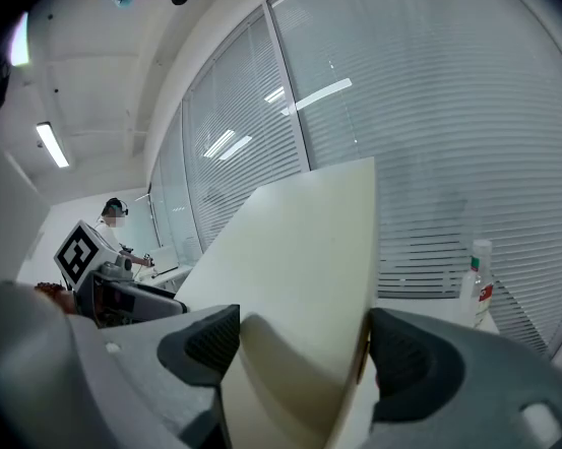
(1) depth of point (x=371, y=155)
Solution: 39.1 cm.
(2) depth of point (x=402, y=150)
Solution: 33.1 cm.
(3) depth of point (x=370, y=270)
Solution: 7.8 cm.
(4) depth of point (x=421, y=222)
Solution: 32.9 cm.
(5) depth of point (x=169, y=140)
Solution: 157.3 cm.
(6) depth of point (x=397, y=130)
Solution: 32.7 cm.
